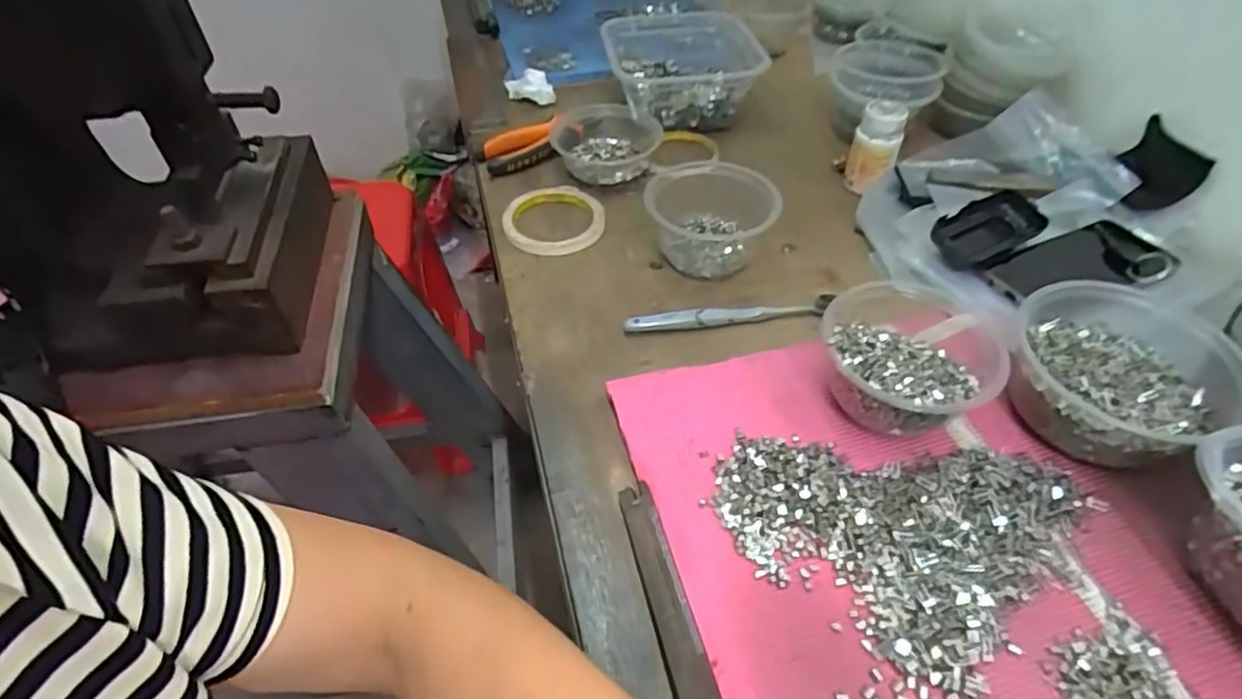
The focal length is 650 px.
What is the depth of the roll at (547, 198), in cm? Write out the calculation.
Edge pixels: (501, 220), (605, 220)
True size ≈ 10.2 cm
Size in the image = 605 - 501 = 104 px
Distance from the camera = focal length * true size / size in the image = 650 * 10.2 / 104 = 63.7 cm
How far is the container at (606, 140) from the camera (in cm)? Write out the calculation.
Edge pixels: (548, 137), (663, 137)
True size ≈ 12.6 cm
Size in the image = 663 - 548 = 115 px
Distance from the camera = focal length * true size / size in the image = 650 * 12.6 / 115 = 71.2 cm
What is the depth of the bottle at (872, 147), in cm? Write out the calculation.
Edge pixels: (892, 100), (858, 194)
True size ≈ 10.0 cm
Size in the image = sqrt((892 - 858)^2 + (194 - 100)^2) = 100 px
Distance from the camera = focal length * true size / size in the image = 650 * 10.0 / 100 = 65.0 cm
